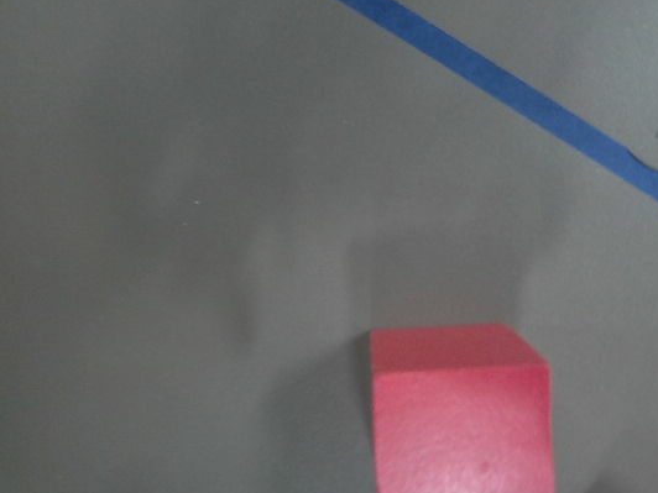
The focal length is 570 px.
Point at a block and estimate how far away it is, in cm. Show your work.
Position in the image: (463, 429)
Opposite edges: (374, 424), (549, 421)
Apparent span = √((549 - 374)² + (424 - 421)²) = 175 px
Real span ≈ 4.9 cm
Depth = focal length · real span / apparent span = 570 · 4.9 / 175 = 16.0 cm
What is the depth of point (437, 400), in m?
0.159
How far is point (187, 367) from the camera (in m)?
0.206
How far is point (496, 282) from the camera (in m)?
0.209
